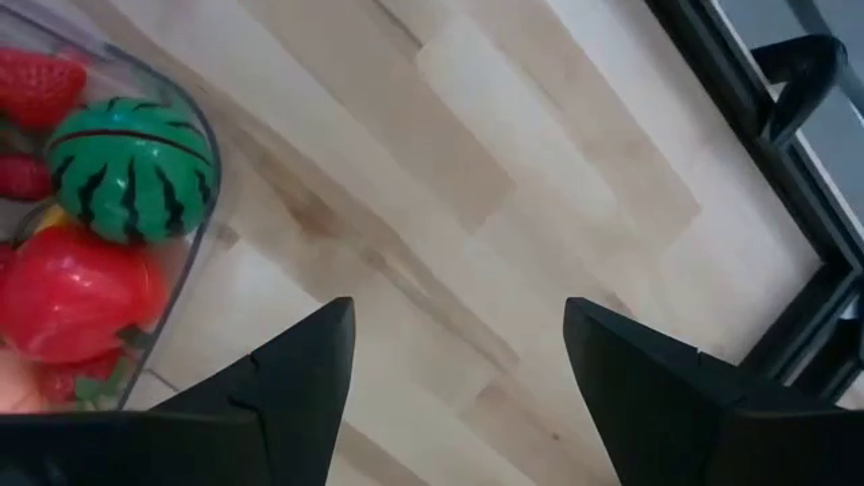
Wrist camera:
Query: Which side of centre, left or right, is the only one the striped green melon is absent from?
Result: right
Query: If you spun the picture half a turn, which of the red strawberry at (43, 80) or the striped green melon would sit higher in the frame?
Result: the striped green melon
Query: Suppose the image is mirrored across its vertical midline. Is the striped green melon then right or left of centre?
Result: right
